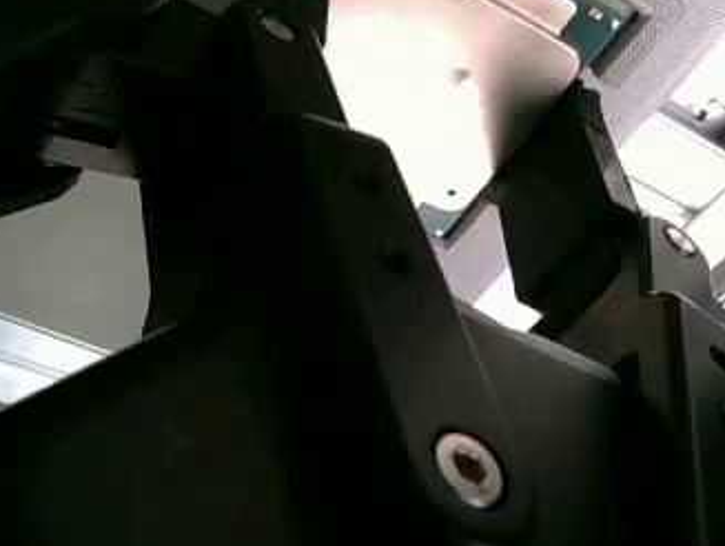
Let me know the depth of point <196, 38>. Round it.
11 cm, roughly.
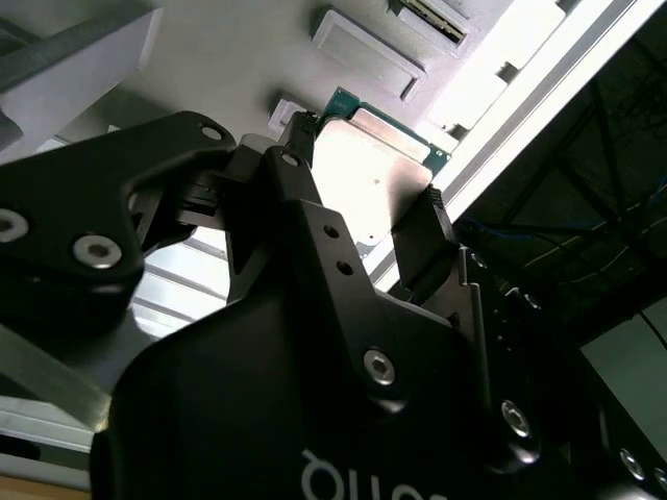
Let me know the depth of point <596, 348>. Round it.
116 cm, roughly.
